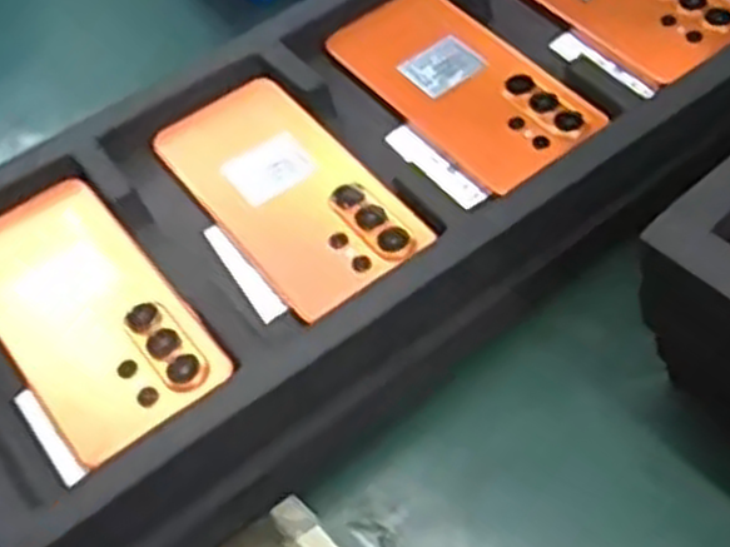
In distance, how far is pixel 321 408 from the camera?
1.476 ft

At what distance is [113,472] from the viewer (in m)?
0.42

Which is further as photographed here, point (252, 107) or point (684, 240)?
point (252, 107)

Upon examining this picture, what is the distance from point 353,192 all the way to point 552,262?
0.11 m

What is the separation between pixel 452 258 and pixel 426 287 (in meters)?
0.02

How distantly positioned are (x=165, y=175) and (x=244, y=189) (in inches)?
1.92

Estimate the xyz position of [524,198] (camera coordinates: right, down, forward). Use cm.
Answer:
(7.8, -3.7, 47.4)

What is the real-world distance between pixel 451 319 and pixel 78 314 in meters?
0.18

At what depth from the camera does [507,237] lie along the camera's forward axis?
465mm

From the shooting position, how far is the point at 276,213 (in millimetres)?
514

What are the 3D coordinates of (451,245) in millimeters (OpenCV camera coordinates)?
(41, -13, 463)

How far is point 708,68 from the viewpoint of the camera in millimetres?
505

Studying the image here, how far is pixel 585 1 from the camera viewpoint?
578 mm

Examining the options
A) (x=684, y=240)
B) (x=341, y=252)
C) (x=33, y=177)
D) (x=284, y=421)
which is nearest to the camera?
(x=684, y=240)

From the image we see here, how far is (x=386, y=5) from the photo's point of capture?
1.966 ft

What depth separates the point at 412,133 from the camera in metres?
0.54

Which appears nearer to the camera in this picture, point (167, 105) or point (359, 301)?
point (359, 301)

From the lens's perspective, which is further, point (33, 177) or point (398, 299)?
point (33, 177)

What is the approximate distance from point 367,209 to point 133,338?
12.8 centimetres

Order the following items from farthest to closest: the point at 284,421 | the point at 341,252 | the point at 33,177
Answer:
the point at 33,177, the point at 341,252, the point at 284,421

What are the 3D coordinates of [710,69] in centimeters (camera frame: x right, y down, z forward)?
(18.2, -10.9, 50.5)

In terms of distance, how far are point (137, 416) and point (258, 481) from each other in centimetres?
6.1

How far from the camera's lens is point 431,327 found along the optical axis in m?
0.46
